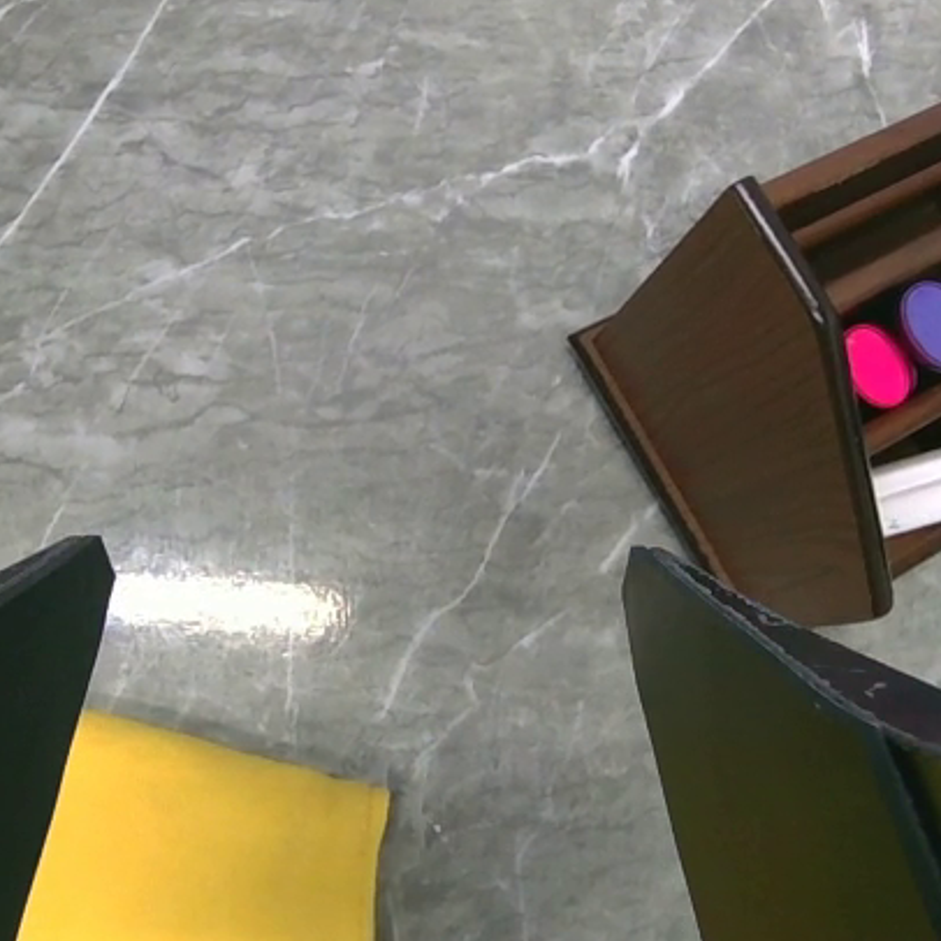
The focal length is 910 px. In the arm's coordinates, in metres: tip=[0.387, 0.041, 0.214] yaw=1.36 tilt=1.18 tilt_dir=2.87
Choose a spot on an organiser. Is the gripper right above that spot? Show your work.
Organiser: pixel (791, 513)
Where the gripper would land: (319, 656)
Error right in the picture ≈ 0.146 m
Error up in the picture ≈ 0.040 m
Picture right, in the arm's axes = (cos(yaw), sin(yaw)) = (cos(1.36), sin(1.36)) = (0.209, 0.978)
Picture up, in the arm's axes = (-sin(yaw), cos(yaw)) = (-0.978, 0.209)
Move = error right × picture right + error up × picture up = 0.146 × (0.209, 0.978) + 0.040 × (-0.978, 0.209) = (-0.009, 0.151) m
New position = tip + move = (0.387, 0.041) + (-0.009, 0.151) = (0.378, 0.192) m
Length of the move = √((-0.009)² + 0.151²) = 0.151 m
Lined up (within 0.02 m)? 0.151 ≥ 0.02, so no
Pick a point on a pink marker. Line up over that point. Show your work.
Pink marker: pixel (884, 378)
Where the gripper would land: (319, 656)
Error right in the picture ≈ 0.158 m
Error up in the picture ≈ 0.073 m
Picture right, in the arm's axes = (cos(yaw), sin(yaw)) = (cos(1.36), sin(1.36)) = (0.209, 0.978)
Picture up, in the arm's axes = (-sin(yaw), cos(yaw)) = (-0.978, 0.209)
Move = error right × picture right + error up × picture up = 0.158 × (0.209, 0.978) + 0.073 × (-0.978, 0.209) = (-0.038, 0.170) m
New position = tip + move = (0.387, 0.041) + (-0.038, 0.170) = (0.349, 0.211) m
Length of the move = √((-0.038)² + 0.170²) = 0.174 m
Lined up before moving (within 0.02 m)? 0.174 ≥ 0.02, so no
